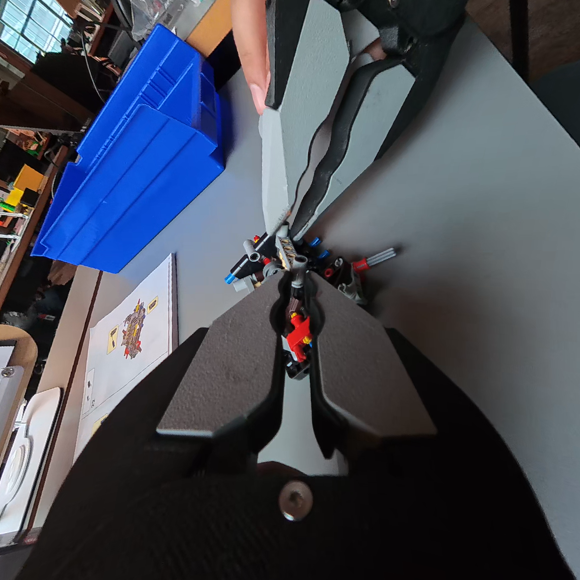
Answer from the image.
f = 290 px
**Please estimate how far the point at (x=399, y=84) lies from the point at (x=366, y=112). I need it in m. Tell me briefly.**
The point at (x=366, y=112) lies at a distance from the point at (x=399, y=84) of about 0.021 meters.

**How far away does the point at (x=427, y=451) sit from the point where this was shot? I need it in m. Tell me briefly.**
From the lens, the point at (x=427, y=451) is about 0.059 meters away.

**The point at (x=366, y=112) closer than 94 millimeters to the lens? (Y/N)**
N

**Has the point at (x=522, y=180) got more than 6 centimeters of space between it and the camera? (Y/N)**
Y

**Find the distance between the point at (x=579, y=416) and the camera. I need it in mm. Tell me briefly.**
The point at (x=579, y=416) appears at a camera distance of 97 millimeters.

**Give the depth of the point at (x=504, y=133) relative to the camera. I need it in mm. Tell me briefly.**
The range from the camera to the point at (x=504, y=133) is 152 millimeters.

